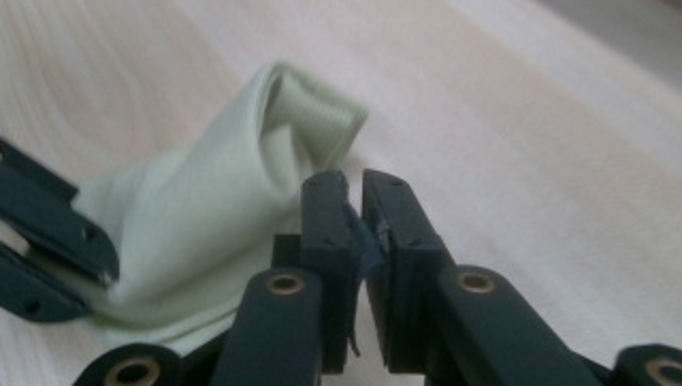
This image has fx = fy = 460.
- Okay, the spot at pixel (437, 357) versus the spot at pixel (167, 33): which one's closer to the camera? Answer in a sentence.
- It looks like the spot at pixel (437, 357) is nearer.
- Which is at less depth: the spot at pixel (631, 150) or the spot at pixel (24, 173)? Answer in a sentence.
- The spot at pixel (24, 173) is nearer.
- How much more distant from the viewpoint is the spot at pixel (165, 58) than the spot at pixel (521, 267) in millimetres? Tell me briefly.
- 43 millimeters farther.
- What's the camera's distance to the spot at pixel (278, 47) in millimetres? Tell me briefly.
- Close to 173 millimeters.
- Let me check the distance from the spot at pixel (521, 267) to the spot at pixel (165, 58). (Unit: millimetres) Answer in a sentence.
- It's about 146 millimeters.
